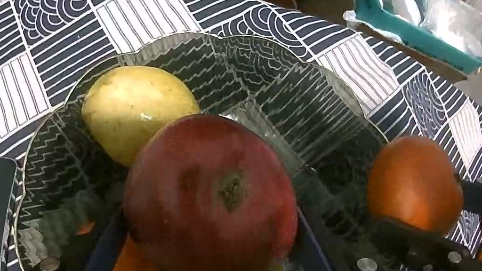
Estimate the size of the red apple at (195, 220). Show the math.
Actual size ≈ 5.9 cm
Edges: (153, 263), (270, 146)
Apparent size = √((270 - 153)² + (263 - 146)²) = 165 px
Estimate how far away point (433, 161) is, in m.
0.11
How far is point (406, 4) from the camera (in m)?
0.40
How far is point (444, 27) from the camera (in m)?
0.40
